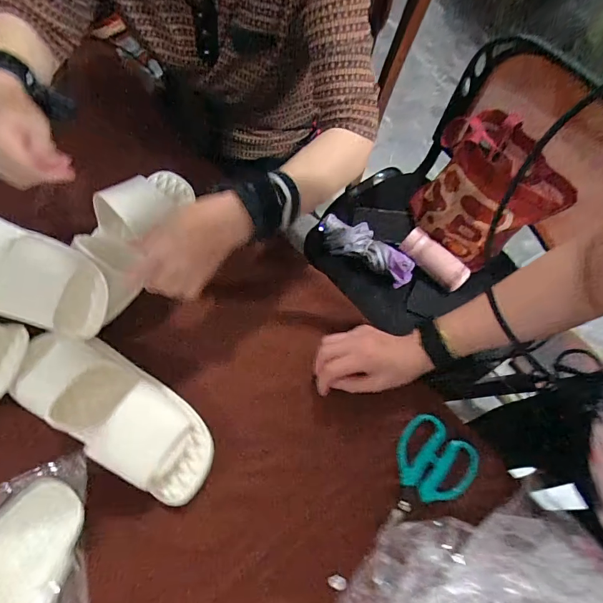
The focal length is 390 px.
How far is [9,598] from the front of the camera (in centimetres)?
37.0

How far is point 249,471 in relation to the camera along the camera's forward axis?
45.9 centimetres

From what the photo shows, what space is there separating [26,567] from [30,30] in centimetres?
65.2

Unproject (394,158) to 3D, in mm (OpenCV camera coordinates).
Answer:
(371, -567, 1543)

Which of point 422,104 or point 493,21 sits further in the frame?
point 493,21

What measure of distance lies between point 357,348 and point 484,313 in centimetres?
15.0

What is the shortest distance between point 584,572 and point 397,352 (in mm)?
286

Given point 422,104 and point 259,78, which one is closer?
point 259,78

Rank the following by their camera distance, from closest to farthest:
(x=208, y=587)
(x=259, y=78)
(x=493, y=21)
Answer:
(x=208, y=587)
(x=259, y=78)
(x=493, y=21)

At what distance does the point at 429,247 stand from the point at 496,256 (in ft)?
0.461

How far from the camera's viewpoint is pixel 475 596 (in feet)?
1.273

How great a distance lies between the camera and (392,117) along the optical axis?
1508mm

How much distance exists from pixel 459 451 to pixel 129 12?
0.744 metres

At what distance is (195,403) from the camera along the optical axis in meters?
0.482

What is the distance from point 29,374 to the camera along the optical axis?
17.84 inches

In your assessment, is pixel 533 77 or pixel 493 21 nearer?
pixel 533 77

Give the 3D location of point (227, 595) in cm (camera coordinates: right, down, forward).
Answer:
(-8.0, 31.7, 41.8)

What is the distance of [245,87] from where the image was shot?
619 mm

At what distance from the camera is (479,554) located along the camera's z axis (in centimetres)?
39.9

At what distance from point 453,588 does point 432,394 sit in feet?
0.688

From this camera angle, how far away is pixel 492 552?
0.399m

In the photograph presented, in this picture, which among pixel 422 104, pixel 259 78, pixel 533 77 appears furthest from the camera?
pixel 422 104

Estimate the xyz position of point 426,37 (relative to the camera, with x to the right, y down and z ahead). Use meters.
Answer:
(0.521, -1.103, 1.623)
